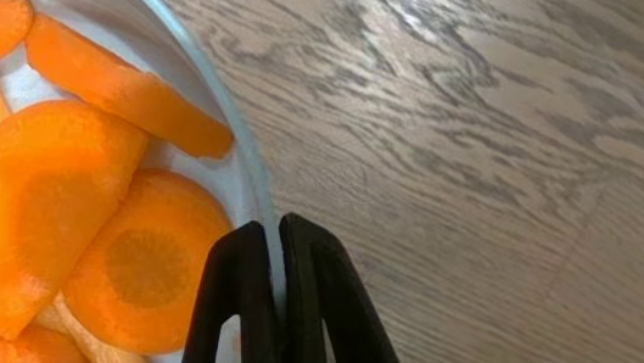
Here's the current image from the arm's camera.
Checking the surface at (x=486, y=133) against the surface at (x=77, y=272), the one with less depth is the surface at (x=77, y=272).
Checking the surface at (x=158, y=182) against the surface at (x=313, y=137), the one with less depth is the surface at (x=158, y=182).
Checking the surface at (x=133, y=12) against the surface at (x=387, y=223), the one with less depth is the surface at (x=133, y=12).
